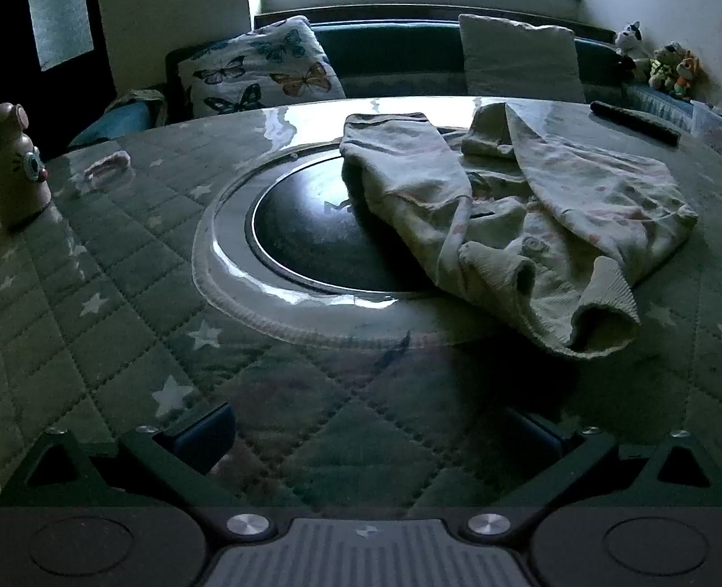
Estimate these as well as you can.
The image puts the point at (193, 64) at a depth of 146.6 centimeters.
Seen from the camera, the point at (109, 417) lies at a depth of 18.2 centimeters.
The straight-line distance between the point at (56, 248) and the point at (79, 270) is 7.4 centimeters.
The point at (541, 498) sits 6.6 centimeters from the camera.
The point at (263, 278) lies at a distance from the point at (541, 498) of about 23.3 centimeters.
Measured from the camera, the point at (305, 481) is 15.9 centimeters away.
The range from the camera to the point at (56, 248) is 32.0 centimeters.
